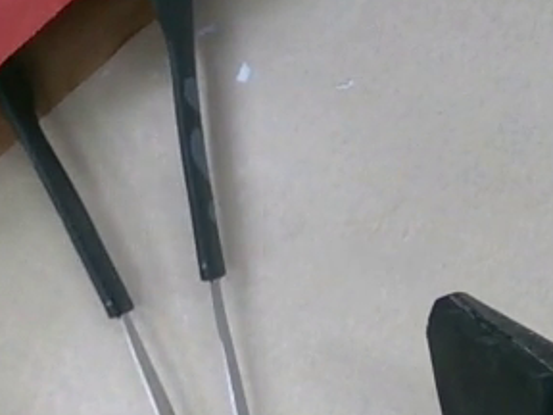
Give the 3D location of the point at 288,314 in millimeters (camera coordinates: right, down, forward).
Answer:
(4, 38, 295)

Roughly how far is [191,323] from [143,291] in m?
0.02

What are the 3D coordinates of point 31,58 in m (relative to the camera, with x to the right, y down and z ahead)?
(-0.095, -0.057, 0.313)

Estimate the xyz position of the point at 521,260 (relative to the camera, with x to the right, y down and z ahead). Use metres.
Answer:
(0.080, 0.018, 0.282)

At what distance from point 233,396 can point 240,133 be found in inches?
3.73

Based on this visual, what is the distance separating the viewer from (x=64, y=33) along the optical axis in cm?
31.1

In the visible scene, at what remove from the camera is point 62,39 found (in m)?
0.31

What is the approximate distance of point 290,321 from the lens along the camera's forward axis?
29.5 cm

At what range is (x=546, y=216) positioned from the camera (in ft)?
0.92

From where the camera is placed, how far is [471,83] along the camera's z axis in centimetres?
28.7

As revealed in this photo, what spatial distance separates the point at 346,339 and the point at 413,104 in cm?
8.4

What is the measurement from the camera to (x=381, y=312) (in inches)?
11.40

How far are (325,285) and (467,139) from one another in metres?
0.07

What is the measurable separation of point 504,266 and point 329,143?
7.2 cm

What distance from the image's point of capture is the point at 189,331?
0.30m

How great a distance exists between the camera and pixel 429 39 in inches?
11.45

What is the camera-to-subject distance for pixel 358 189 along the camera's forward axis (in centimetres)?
29.3

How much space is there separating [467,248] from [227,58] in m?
0.11
